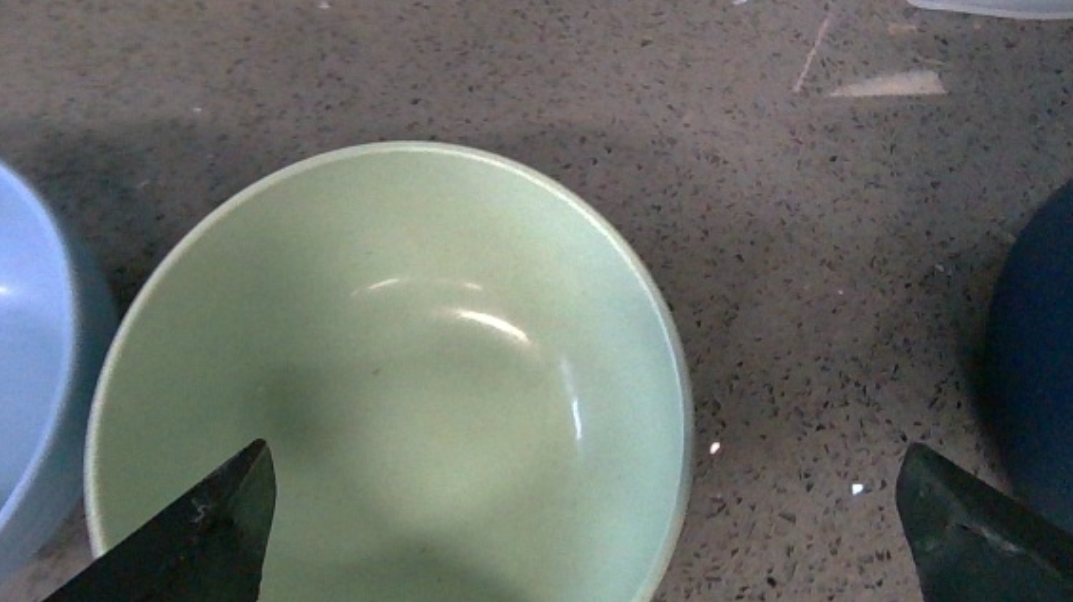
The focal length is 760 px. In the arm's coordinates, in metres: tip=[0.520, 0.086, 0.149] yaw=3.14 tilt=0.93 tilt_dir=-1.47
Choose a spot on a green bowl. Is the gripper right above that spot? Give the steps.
Green bowl: pixel (447, 348)
Where the gripper would land: (589, 528)
Error right in the image ≈ -0.039 m
Error up in the image ≈ 0.050 m
Image right, in the arm's axes = (cos(yaw), sin(yaw)) = (cos(3.14), sin(3.14)) = (-1.000, 0.002)
Image up, in the arm's axes = (-sin(yaw), cos(yaw)) = (-0.002, -1.000)
Move = error right × image right + error up × image up = -0.039 × (-1.000, 0.002) + 0.050 × (-0.002, -1.000) = (0.039, -0.050) m
New position = tip + move = (0.520, 0.086) + (0.039, -0.050) = (0.559, 0.036) m
Length of the move = √(0.039² + (-0.050)²) = 0.063 m
Lined up (within 0.02 m)? 0.063 ≥ 0.02, so no
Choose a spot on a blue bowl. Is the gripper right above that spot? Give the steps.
Blue bowl: pixel (8, 316)
Where the gripper would land: (589, 528)
Error right in the image ≈ -0.178 m
Error up in the image ≈ 0.063 m
Image right, in the arm's axes = (cos(yaw), sin(yaw)) = (cos(3.14), sin(3.14)) = (-1.000, 0.002)
Image up, in the arm's axes = (-sin(yaw), cos(yaw)) = (-0.002, -1.000)
Move = error right × image right + error up × image up = -0.178 × (-1.000, 0.002) + 0.063 × (-0.002, -1.000) = (0.178, -0.063) m
New position = tip + move = (0.520, 0.086) + (0.178, -0.063) = (0.698, 0.023) m
Length of the move = √(0.178² + (-0.063)²) = 0.189 m
Lined up (within 0.02 m)? 0.189 ≥ 0.02, so no
